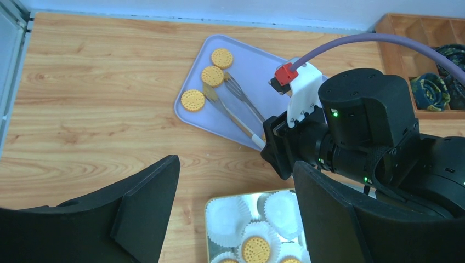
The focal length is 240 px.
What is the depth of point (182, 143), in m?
0.460
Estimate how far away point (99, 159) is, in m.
0.430
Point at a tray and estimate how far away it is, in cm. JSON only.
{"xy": [436, 31], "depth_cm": 61.8}
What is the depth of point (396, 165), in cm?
21.4
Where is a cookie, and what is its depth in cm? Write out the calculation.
Location: (192, 98)
Edge pixels: (184, 91), (201, 108)
Span in the image = sqrt((201 - 184)^2 + (108 - 91)^2) = 24 px
True span ≈ 5.0 cm
Depth = focal length * true span / span in the image = 240 * 5.0 / 24 = 50.0 cm
